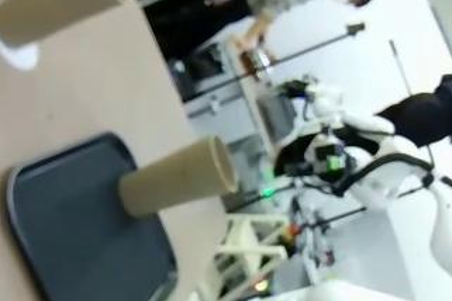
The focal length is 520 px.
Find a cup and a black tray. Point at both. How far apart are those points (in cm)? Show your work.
Cup: pixel (199, 172), depth ≈ 69.6 cm
Black tray: pixel (102, 263), depth ≈ 64.7 cm
Difference in the image plane ≈ 17.3 cm
Depth difference = 69.6 - 64.7 = 4.9 cm
Total distance = √(difference in the image plane² + depth difference²) = √(17.3² + 4.9²) = 18.0 cm
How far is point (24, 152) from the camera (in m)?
0.575
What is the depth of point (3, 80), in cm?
57.7
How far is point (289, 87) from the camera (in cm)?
253.2
